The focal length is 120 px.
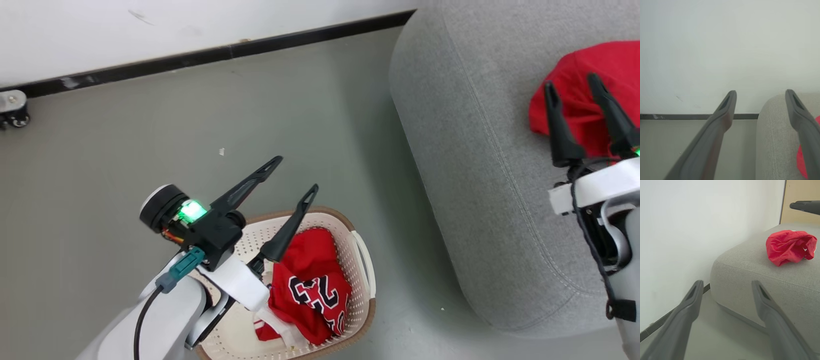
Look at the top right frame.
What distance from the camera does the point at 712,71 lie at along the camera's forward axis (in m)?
0.64

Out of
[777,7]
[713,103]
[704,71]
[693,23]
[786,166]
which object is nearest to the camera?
[786,166]

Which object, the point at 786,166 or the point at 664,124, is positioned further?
the point at 664,124

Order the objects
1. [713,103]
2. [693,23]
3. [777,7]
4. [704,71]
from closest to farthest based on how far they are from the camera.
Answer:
1. [777,7]
2. [693,23]
3. [704,71]
4. [713,103]

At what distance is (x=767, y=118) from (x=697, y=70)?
44.5 centimetres

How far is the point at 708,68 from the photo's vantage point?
0.64 m

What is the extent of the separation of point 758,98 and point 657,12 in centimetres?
59.7

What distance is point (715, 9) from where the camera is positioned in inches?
19.55

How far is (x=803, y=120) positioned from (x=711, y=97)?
68.2 cm

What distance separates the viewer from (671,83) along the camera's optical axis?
72.7 centimetres

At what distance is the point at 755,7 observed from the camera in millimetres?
462

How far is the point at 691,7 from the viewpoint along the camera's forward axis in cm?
51.3

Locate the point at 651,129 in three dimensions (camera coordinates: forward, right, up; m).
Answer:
(0.820, -0.458, -0.235)

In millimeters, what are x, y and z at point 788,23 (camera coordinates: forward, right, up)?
(461, 232, 269)

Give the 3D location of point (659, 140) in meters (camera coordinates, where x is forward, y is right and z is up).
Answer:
(0.742, -0.374, -0.274)

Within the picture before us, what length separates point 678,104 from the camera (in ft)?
2.62

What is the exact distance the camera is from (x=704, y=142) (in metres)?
0.07

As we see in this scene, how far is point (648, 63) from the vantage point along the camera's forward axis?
68.3 centimetres

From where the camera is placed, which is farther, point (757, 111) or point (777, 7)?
point (757, 111)

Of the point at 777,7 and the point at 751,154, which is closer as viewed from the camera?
the point at 777,7

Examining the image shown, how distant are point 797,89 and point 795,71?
109 mm

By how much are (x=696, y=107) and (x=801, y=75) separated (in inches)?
24.39

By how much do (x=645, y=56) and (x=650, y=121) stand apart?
433 mm
